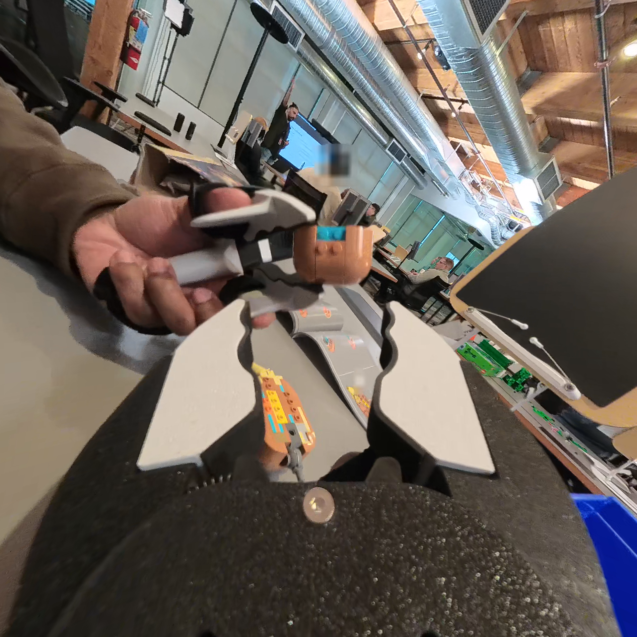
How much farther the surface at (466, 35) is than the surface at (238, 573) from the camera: 7 feet.
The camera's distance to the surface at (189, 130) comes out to 6 feet.
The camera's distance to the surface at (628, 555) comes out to 1 foot.
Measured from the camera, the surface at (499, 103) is 9 feet away.
